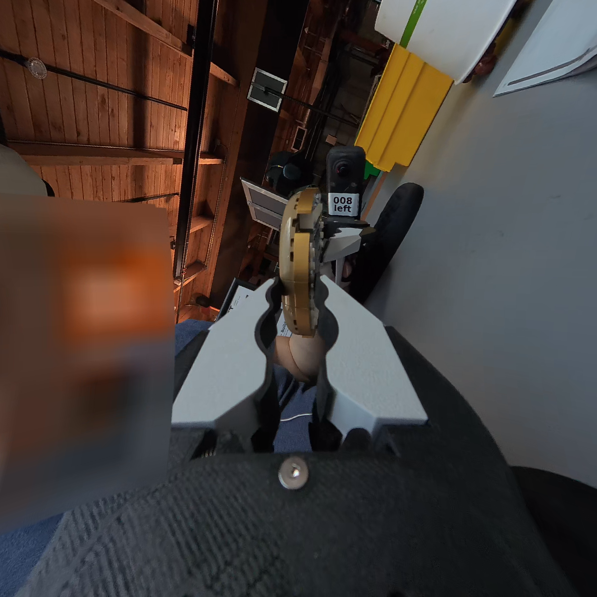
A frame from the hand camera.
### I want to know how far the surface at <304, 537> is from the camera.
Options: 4.2 centimeters | 2.4 centimeters
4.2 centimeters

### The surface at <369, 184> vs the surface at <71, 157>: is the first one farther from the camera?
Options: Yes | No
No

### Estimate how far the surface at <328, 567> lies from the surface at <304, 537> in the physical scene.
0.5 centimeters

### Which one's further back, the surface at <328, 567> or the surface at <80, 77>?
Options: the surface at <328, 567> | the surface at <80, 77>
the surface at <80, 77>

